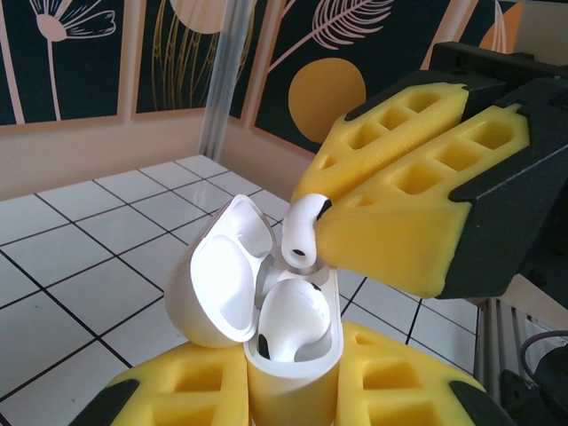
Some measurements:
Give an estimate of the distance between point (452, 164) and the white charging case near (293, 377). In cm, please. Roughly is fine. 7
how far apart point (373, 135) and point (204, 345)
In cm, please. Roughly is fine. 8
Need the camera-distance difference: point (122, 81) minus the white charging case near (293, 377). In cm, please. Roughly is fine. 55
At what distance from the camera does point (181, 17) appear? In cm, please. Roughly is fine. 67
